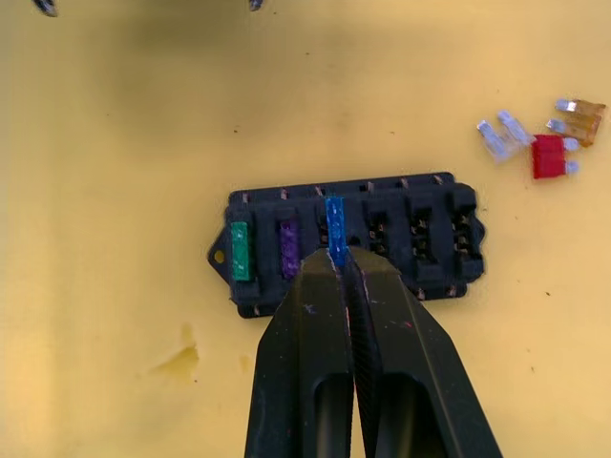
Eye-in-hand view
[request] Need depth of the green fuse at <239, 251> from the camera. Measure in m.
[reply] Maybe 0.145 metres.
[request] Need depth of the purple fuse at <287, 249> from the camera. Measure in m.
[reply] Maybe 0.149 metres.
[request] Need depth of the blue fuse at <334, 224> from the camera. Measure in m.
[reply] Maybe 0.118 metres.
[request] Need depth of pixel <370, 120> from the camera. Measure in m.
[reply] Maybe 0.172 metres.
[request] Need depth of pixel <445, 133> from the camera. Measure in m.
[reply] Maybe 0.172 metres.
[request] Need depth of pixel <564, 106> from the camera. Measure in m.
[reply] Maybe 0.172 metres.
